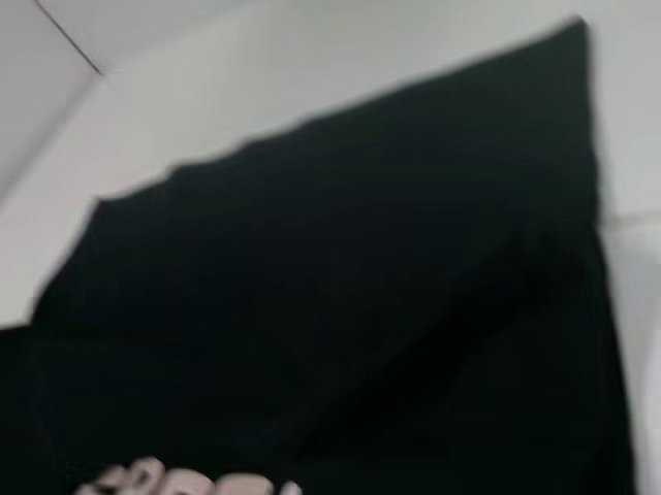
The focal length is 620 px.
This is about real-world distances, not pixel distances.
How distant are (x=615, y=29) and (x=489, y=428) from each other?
0.30 metres

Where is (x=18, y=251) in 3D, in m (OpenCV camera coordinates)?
(-0.362, 0.002, 0.719)

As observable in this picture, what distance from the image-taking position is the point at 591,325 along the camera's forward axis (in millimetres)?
291

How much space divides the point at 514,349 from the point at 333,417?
100mm

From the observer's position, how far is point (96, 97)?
3.196ft

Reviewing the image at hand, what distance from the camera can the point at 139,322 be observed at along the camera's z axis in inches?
19.16

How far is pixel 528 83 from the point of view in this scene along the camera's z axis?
43.6 centimetres

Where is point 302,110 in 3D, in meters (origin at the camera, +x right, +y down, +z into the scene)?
(-0.033, -0.131, 0.593)

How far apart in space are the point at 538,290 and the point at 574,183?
0.245 feet

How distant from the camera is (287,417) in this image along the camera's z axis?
1.136ft

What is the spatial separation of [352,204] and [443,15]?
23.3 centimetres

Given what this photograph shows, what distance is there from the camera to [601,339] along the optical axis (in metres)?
0.28

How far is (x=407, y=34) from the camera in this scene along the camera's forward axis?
0.58 meters

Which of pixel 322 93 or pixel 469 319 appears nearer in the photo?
pixel 469 319

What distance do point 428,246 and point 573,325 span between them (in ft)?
0.35

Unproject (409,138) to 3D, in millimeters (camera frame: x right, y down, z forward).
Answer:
(54, -82, 464)

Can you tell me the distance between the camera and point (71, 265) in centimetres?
61.9

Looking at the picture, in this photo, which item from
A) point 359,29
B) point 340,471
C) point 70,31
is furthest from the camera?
point 70,31

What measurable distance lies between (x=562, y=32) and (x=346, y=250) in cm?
22.5

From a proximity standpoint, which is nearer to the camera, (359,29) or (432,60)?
(432,60)

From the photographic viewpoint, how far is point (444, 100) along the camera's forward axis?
1.553 feet

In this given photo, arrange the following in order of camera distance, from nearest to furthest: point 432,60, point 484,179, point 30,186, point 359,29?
point 484,179, point 432,60, point 359,29, point 30,186

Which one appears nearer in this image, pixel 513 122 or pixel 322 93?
pixel 513 122
